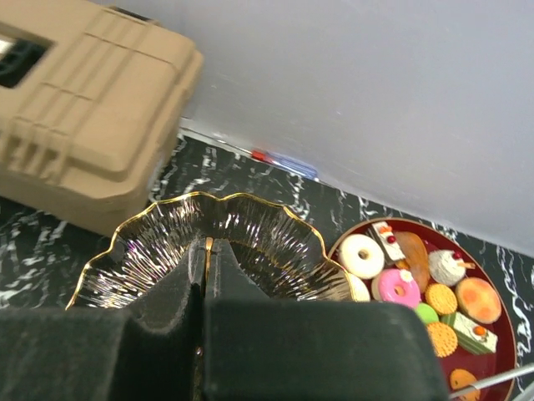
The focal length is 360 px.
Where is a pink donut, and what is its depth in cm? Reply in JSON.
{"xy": [395, 288], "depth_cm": 53.5}
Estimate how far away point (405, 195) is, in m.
0.61
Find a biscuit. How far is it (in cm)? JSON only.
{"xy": [440, 296], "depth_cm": 54.9}
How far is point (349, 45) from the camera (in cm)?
45.4
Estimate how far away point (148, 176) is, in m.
0.38
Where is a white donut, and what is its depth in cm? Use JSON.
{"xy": [361, 256], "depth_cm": 54.8}
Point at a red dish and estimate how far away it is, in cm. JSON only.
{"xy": [484, 365], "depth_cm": 52.3}
